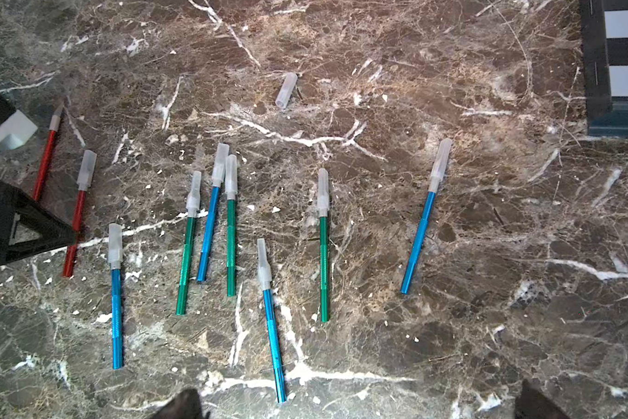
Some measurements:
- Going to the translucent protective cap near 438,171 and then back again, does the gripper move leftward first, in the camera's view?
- No.
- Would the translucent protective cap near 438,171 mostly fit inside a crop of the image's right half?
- Yes.
